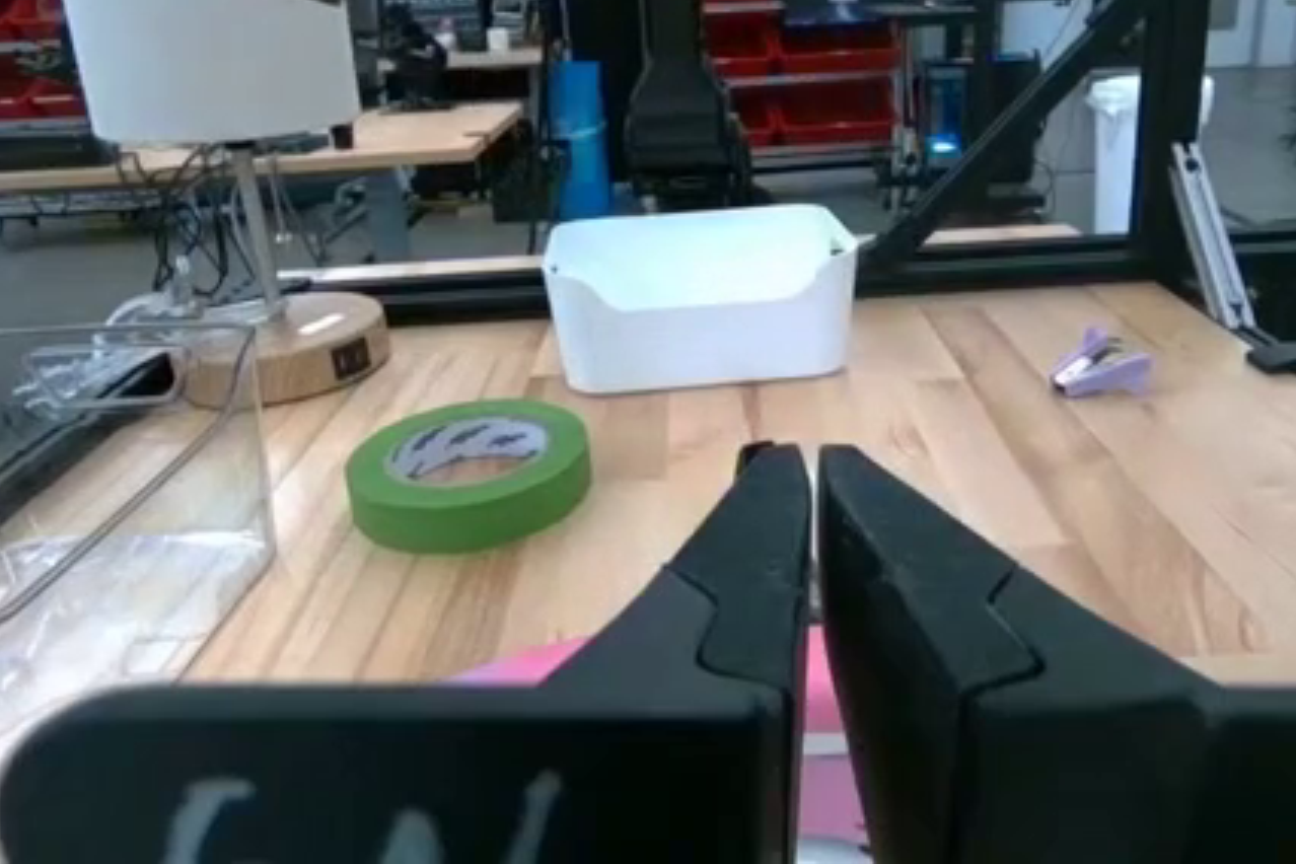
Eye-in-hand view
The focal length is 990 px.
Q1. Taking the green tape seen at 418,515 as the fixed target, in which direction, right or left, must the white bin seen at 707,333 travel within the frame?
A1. Left.

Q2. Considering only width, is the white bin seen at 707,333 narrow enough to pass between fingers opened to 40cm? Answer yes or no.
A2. Yes.

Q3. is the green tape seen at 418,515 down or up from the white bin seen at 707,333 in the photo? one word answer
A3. Down.

